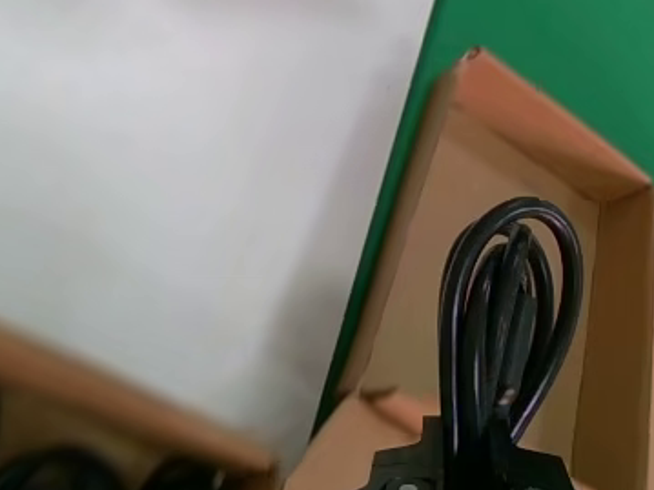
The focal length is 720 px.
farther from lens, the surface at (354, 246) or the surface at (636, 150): surface at (636, 150)
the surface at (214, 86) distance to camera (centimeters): 40
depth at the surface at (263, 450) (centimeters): 29
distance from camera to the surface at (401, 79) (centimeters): 47
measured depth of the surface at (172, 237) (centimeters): 36
